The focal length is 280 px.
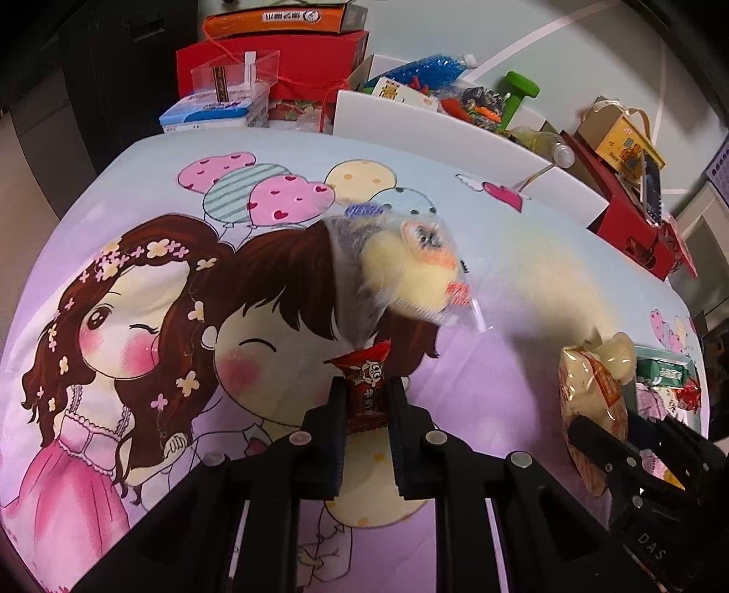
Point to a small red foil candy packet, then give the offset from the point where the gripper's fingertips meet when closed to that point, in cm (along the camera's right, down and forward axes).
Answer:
(365, 388), offset (0.1, -0.4, -1.8)

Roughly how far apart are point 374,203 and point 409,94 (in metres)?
0.285

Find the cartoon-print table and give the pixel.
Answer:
(137,183)

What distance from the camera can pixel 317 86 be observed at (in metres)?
0.318

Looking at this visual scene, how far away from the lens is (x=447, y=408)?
148 millimetres

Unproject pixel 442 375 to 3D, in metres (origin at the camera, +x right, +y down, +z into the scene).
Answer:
(0.046, 0.036, 0.157)

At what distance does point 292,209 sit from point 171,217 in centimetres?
9.6

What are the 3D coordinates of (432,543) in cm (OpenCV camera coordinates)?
(3.8, 12.5, 11.2)

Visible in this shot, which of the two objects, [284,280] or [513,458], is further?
[284,280]

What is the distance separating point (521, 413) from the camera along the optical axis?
154mm

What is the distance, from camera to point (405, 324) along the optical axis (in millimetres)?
167

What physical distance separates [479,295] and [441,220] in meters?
0.072

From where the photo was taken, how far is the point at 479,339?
0.173 meters

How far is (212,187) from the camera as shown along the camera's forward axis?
0.613ft

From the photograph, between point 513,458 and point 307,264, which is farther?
point 307,264

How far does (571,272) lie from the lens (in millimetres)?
229

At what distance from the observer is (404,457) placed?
7.3 centimetres

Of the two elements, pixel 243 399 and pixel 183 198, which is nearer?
pixel 243 399

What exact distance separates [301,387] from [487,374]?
0.369ft
